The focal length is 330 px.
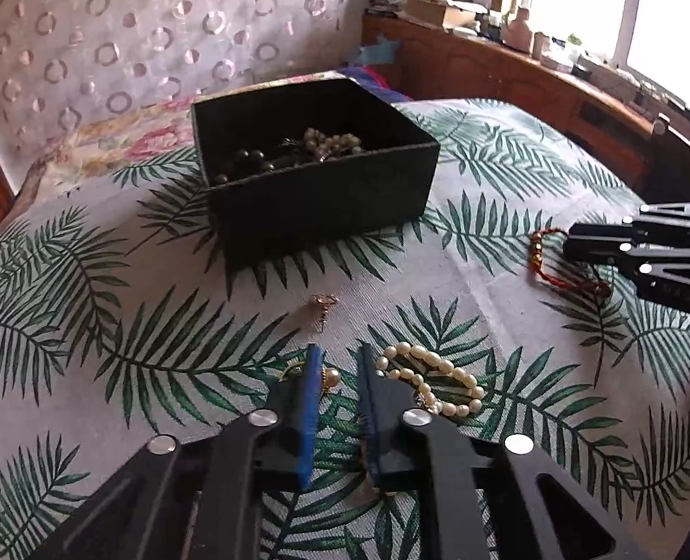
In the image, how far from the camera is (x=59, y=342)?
0.14 metres

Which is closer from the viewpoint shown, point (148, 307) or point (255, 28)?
point (148, 307)

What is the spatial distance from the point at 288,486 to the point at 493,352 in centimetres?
12.3

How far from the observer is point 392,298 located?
17.0 cm

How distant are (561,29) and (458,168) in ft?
5.58

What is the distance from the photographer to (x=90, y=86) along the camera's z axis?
46.75 inches

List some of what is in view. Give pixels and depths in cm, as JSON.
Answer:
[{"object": "open black rectangular box", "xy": [318, 196], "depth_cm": 16.1}]

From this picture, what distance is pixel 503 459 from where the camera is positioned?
0.205 feet

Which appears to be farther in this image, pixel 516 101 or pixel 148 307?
pixel 516 101

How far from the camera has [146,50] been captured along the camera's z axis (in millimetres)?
1240

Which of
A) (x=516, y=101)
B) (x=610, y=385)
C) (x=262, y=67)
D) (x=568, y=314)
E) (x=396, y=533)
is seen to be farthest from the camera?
(x=262, y=67)

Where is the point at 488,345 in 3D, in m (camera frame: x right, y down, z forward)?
(0.072, 0.033, 0.154)

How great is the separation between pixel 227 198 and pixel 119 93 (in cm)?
198.7

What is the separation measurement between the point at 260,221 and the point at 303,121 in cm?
12.8

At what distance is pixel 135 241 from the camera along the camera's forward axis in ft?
0.62

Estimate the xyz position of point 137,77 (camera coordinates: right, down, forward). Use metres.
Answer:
(-1.162, -1.136, 1.326)

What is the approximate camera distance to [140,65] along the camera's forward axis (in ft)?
4.21

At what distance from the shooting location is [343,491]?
0.11 metres
